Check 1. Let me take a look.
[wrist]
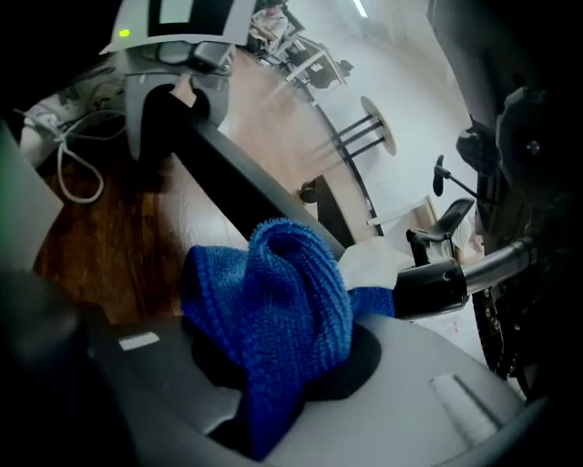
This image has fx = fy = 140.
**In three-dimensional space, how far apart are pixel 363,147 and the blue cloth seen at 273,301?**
I'd say 9 feet.

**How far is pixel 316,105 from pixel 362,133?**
It comes to 4 feet.

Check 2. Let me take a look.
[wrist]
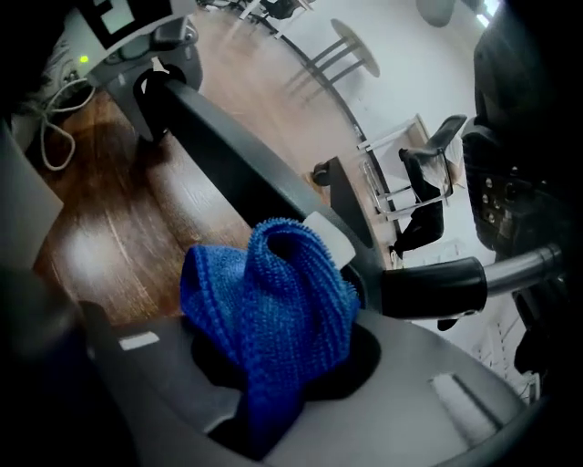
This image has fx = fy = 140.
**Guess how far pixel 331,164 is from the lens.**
1 foot.

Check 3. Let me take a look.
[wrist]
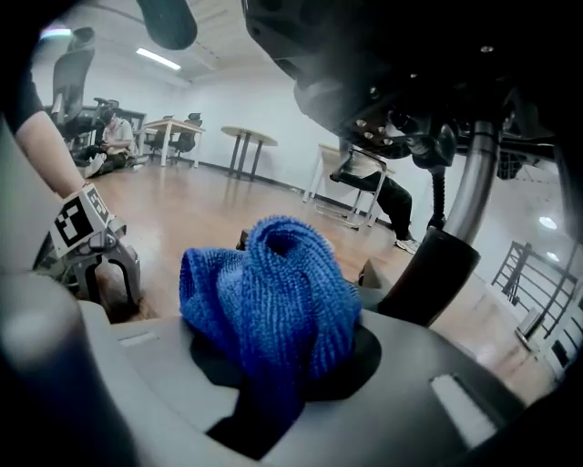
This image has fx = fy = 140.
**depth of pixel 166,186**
Roughly 3 feet from the viewpoint.

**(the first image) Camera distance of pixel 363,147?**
I'd estimate 6 feet.

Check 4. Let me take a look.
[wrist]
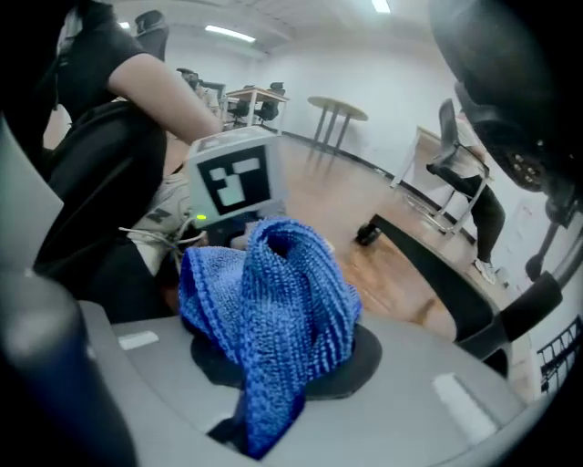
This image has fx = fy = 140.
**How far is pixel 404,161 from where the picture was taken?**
Close to 4 feet.

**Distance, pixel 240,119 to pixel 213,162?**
About 12 feet.

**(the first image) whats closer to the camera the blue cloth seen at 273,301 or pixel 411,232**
The blue cloth seen at 273,301 is nearer the lens.

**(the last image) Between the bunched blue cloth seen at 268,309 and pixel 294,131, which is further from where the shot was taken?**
That would be pixel 294,131.

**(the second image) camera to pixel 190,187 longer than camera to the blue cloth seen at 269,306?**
yes

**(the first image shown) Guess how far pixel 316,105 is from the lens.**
I'd estimate 7 feet.

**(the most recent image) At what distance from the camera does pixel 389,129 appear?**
That's 6 feet.

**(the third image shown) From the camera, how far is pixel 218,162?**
8 feet or so.

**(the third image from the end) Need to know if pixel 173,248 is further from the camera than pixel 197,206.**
no

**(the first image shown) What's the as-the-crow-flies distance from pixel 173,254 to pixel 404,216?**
About 9 feet apart.

